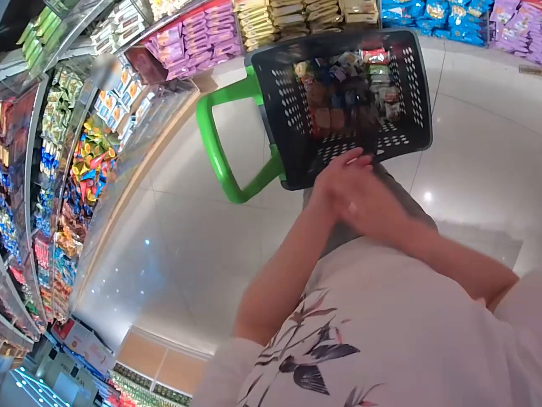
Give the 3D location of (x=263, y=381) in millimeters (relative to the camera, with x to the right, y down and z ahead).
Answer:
(-14, 147, 178)

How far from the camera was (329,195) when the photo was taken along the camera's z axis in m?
0.382

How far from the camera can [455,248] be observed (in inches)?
11.89

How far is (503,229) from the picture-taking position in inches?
47.49

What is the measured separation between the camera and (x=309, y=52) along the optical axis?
0.730 meters

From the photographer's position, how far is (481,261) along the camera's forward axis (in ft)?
0.922

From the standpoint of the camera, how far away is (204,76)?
1.091 m

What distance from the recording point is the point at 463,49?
754 millimetres

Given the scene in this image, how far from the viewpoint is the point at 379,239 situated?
0.361m

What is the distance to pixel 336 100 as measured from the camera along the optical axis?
2.874 ft
